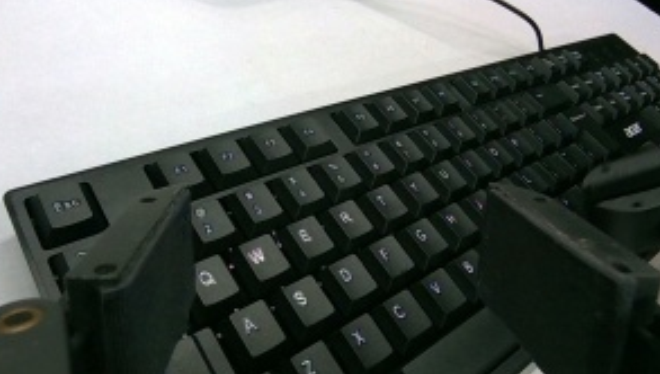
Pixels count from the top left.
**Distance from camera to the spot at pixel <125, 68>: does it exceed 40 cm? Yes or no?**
no

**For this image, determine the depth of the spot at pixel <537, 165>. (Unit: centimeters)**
About 24.0 cm.

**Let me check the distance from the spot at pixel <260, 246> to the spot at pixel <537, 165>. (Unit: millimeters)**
They're about 149 mm apart.

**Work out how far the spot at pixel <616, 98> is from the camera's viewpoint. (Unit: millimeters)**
About 315 mm.

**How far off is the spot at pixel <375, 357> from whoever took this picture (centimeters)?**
14.9 cm from the camera.

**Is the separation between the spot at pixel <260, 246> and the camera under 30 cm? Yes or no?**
yes

